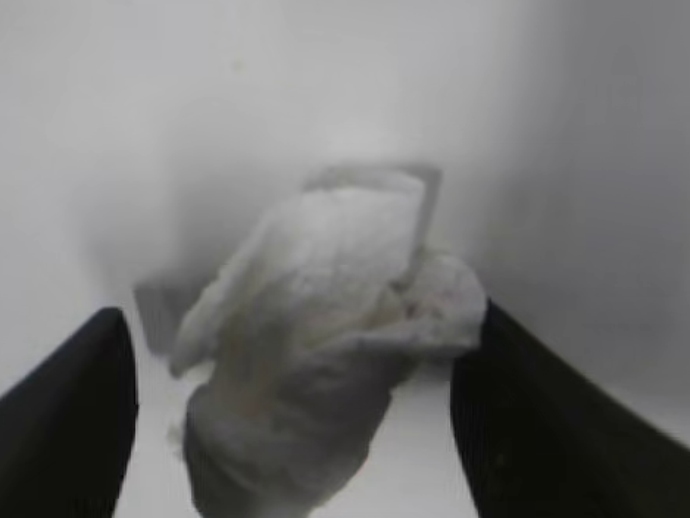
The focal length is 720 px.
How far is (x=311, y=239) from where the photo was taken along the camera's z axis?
104mm

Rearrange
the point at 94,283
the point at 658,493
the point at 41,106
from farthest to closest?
the point at 94,283 > the point at 41,106 > the point at 658,493

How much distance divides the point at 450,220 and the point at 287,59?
35 millimetres

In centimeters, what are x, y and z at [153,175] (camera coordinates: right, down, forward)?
(-2.9, -1.3, 10.9)

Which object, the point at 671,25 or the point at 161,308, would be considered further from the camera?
the point at 161,308

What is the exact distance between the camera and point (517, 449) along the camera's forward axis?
0.319 feet

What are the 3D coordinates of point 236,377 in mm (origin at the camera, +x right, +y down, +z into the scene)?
(-16, 18, 109)

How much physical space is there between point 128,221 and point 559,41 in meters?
0.070

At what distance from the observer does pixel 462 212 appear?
0.109 metres

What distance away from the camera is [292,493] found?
0.109m

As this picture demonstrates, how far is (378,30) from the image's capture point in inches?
3.63

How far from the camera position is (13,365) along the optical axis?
0.140 metres

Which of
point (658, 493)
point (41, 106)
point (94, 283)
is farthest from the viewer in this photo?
point (94, 283)

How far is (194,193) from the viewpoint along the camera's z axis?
0.111 meters

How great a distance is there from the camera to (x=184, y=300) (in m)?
0.125

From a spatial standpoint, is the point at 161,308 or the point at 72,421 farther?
the point at 161,308

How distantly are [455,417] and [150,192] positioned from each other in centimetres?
6.3

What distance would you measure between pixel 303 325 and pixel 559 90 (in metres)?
0.048

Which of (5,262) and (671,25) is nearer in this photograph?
(671,25)

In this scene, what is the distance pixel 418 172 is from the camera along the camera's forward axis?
4.09 inches

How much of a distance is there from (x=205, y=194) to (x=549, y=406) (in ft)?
0.189

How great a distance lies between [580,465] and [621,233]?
43 mm

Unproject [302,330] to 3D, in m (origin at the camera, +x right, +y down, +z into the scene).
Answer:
(-0.006, 0.010, 0.105)
